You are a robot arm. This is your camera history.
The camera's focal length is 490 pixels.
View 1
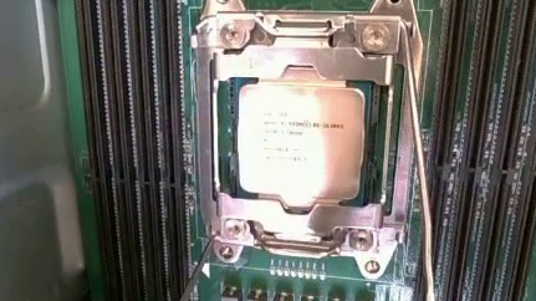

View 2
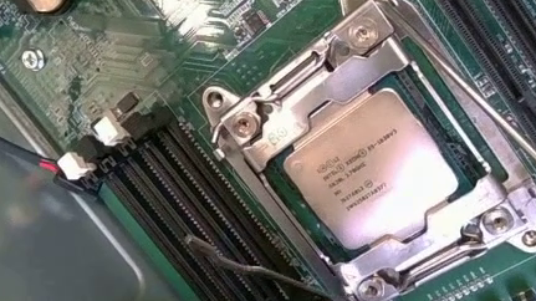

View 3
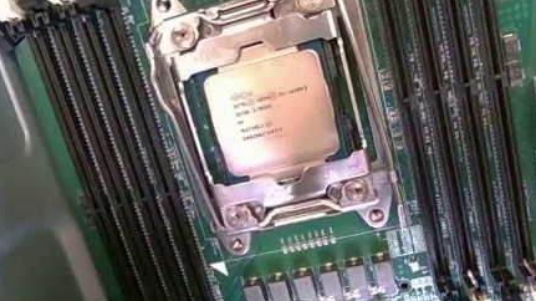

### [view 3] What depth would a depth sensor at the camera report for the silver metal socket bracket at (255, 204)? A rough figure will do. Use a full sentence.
The distance between the camera and the silver metal socket bracket at (255, 204) comes out to 19cm.

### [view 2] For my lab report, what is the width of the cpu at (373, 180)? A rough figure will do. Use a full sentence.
The cpu at (373, 180) measures 4cm across.

